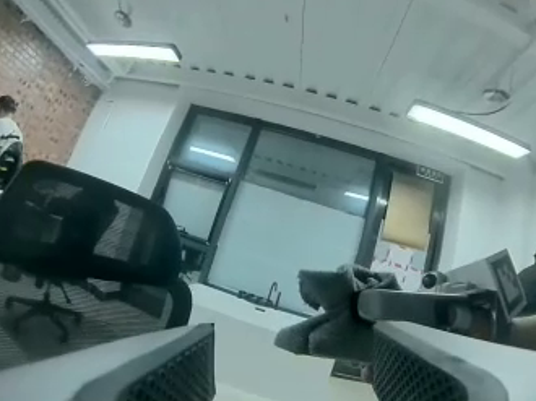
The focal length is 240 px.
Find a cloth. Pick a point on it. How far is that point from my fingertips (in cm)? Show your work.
Where the fingertips would meet: at (312, 320), depth ≈ 11.0 cm
Cloth: at (337, 335), depth ≈ 16.3 cm
Ahead = object depth - fingertip depth = 16.3 - 11.0 = 5.3 cm
Right of the fingertips ≈ 2.2 cm
Down from the fingertips ≈ 3.8 cm
Straight-line distance = √(ahead² + right² + down²) = √(5.3² + 2.2² + 3.8²) = 6.9 cm
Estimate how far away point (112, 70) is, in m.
2.675
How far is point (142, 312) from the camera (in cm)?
45.7
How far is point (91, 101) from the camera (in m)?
2.803
